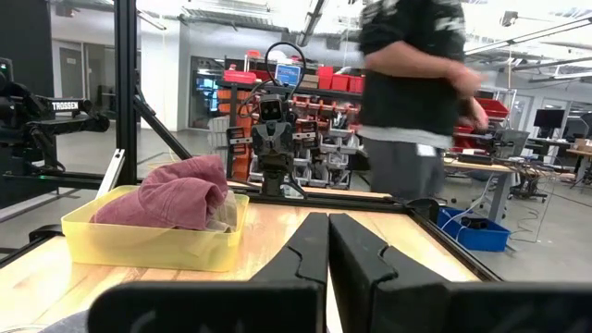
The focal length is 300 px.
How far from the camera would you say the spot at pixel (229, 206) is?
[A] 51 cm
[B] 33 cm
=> [A]
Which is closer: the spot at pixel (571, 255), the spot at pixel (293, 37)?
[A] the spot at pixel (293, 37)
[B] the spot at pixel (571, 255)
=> [B]
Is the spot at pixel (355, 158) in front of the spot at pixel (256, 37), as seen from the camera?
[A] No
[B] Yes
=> [B]
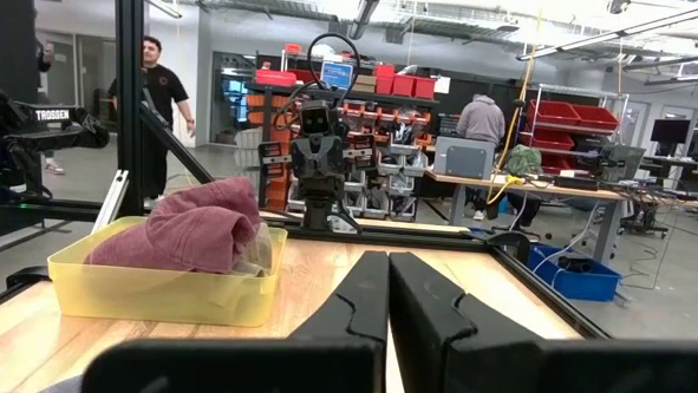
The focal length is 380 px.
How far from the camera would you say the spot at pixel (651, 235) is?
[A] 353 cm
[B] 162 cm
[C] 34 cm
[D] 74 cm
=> [A]
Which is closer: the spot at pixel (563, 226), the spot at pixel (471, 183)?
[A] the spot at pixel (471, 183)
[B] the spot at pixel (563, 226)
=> [A]
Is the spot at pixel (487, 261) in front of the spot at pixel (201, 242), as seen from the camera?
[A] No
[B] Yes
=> [A]
